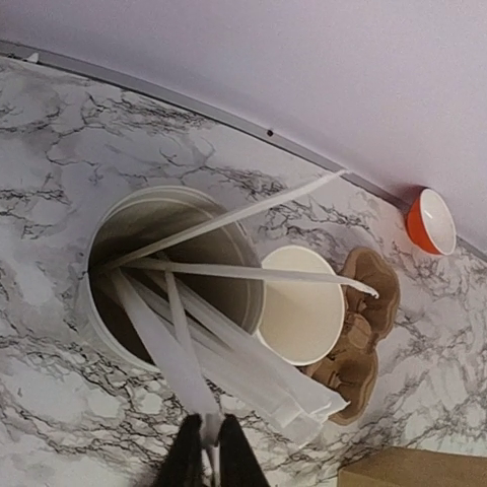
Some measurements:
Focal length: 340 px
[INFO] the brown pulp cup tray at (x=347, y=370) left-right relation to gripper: Right
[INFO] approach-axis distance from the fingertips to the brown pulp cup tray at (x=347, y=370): 217 mm
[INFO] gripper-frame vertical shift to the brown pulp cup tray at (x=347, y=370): Down: 201 mm
